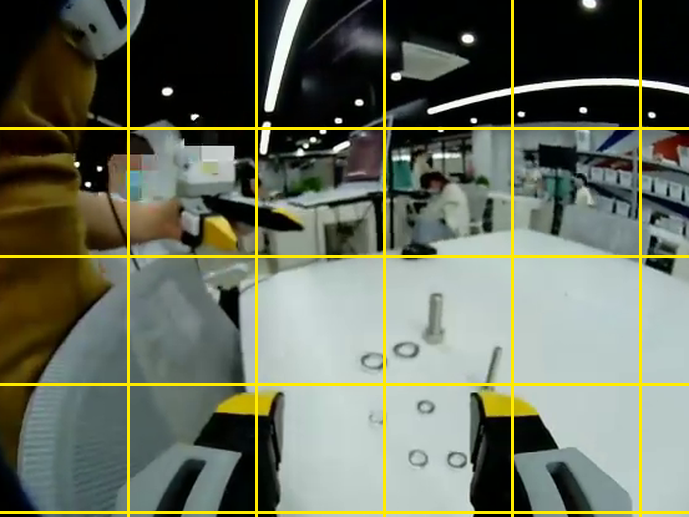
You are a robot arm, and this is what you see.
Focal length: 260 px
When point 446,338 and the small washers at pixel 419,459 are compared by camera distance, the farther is point 446,338.
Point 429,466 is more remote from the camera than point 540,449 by 3.8 in.
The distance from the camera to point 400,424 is 8.3 in.
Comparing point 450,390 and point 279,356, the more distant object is point 279,356.
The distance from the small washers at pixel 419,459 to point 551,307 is 15.3 in.
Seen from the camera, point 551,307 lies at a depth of 14.7 in.
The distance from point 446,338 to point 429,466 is 8.0 in.
